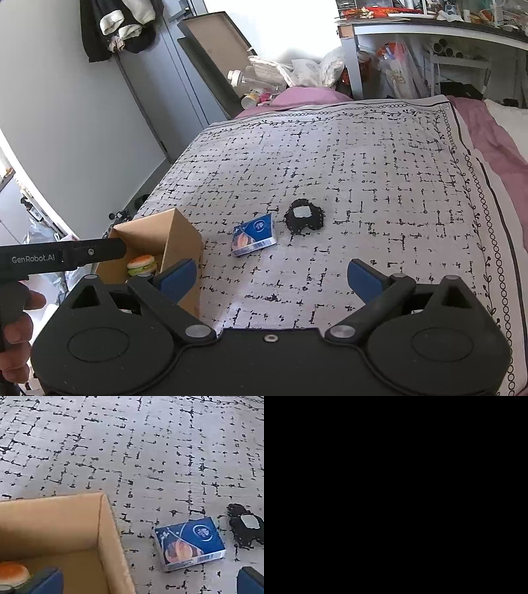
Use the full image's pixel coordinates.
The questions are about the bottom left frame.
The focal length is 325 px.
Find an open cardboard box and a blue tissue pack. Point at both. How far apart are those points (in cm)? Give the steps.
Open cardboard box: pixel (112, 534), depth ≈ 27.9 cm
Blue tissue pack: pixel (189, 543), depth ≈ 36.5 cm
Gap across the image ≈ 8.0 cm
Depth gap = 36.5 - 27.9 = 8.6 cm
Total distance = √(gap across the image² + depth gap²) = √(8.0² + 8.6²) = 11.7 cm
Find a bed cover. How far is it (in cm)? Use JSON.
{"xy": [177, 447], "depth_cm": 52.9}
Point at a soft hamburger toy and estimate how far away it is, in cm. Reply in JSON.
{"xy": [1, 576], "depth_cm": 28.0}
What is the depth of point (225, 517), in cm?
42.3
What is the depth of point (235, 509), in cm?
41.8
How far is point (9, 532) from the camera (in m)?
0.301
